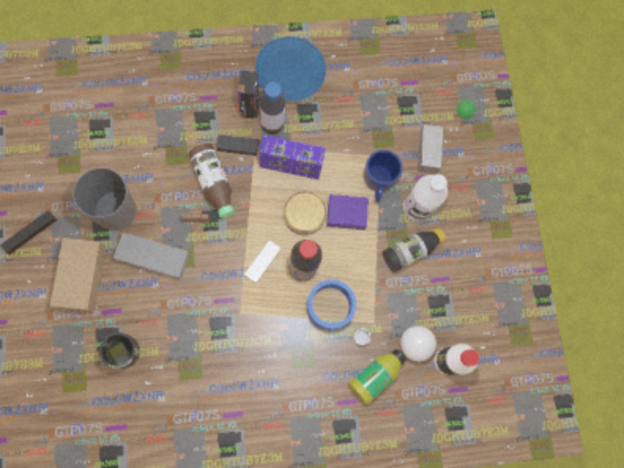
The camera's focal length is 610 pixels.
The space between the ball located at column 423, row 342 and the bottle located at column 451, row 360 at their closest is 1.2 cm.
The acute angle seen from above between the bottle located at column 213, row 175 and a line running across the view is 67°.
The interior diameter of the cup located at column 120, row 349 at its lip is 5.7 cm.
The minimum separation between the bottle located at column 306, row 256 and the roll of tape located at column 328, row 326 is 2.0 cm.
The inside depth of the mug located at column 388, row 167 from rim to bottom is 6.3 cm.
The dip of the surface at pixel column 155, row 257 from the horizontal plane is 0°.
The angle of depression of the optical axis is 75°.
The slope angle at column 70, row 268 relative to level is 0°.
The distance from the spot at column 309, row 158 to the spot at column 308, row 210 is 10.4 cm.
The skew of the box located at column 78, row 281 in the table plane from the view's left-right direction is 85°.
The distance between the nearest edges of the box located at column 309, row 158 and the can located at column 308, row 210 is 4.0 cm.
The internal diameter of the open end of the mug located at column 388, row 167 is 6.4 cm.
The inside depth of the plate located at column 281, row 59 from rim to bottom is 0.9 cm.
